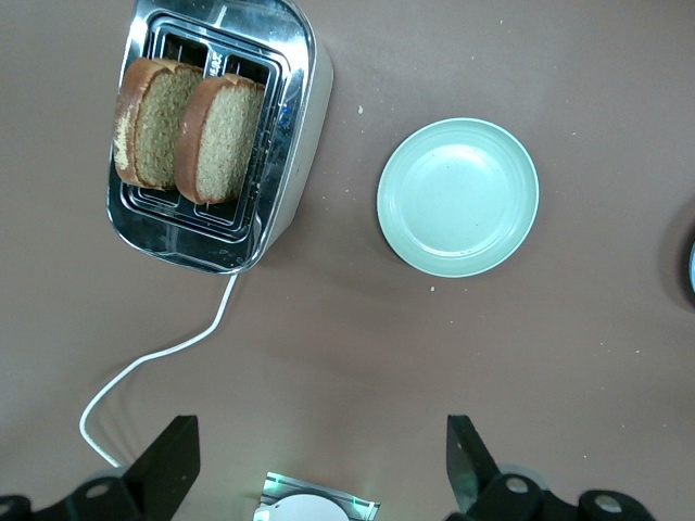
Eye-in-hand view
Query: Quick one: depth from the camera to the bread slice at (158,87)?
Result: 31.7 cm.
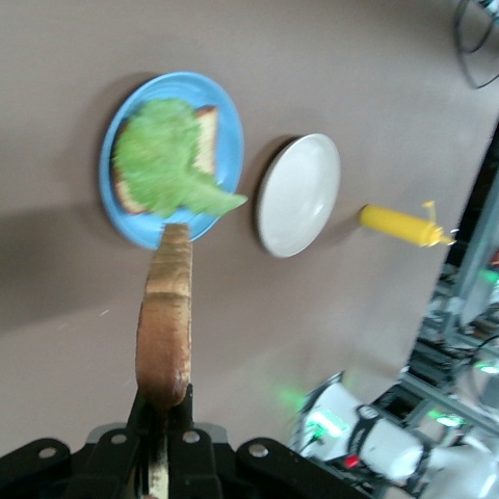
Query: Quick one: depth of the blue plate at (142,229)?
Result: 47.1 cm.
